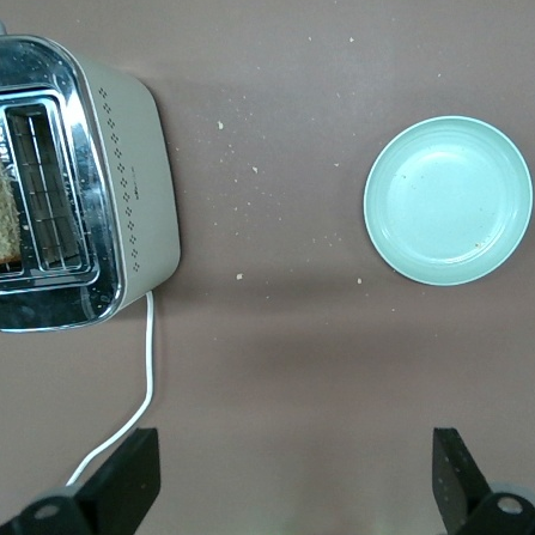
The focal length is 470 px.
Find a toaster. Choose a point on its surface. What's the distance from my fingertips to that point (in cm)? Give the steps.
Where the fingertips would meet: at (297, 437), depth: about 16.4 cm
Toaster: at (72, 125), depth: about 37.7 cm
Ahead = object depth - fingertip depth = 37.7 - 16.4 = 21.3 cm
Right of the fingertips: about -19.8 cm
Down from the fingertips: about -17.5 cm
Total distance = sqrt(ahead^2 + right^2 + down^2) = sqrt(21.3^2 + (-19.8)^2 + (-17.5)^2) = 33.9 cm
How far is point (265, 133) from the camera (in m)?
0.552
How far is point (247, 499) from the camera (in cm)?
65.5
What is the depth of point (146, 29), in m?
0.530
